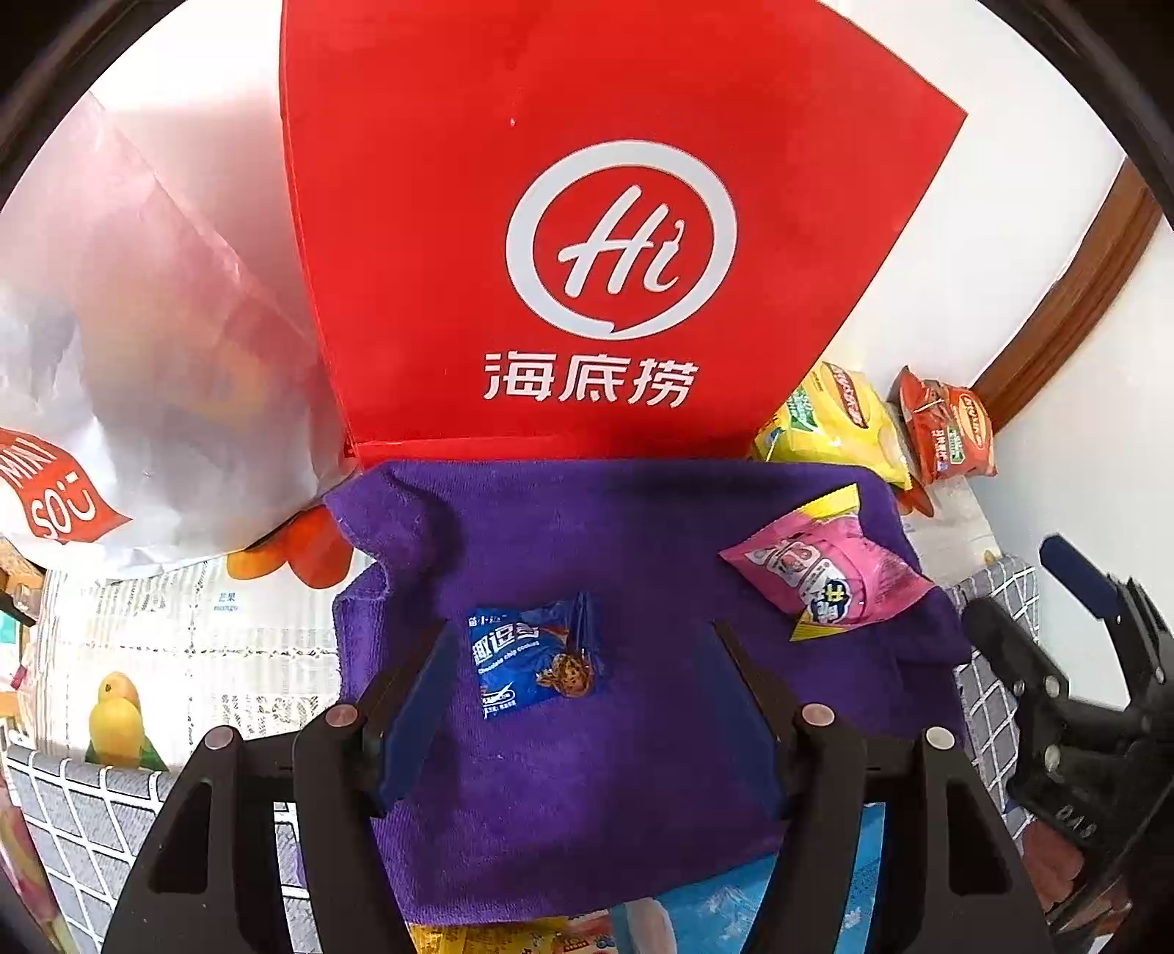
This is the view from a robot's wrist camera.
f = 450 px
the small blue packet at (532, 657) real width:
5.7 cm
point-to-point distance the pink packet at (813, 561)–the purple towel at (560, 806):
17.2 cm
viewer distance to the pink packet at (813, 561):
21.2 cm
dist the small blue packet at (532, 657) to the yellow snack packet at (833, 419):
26.9 cm
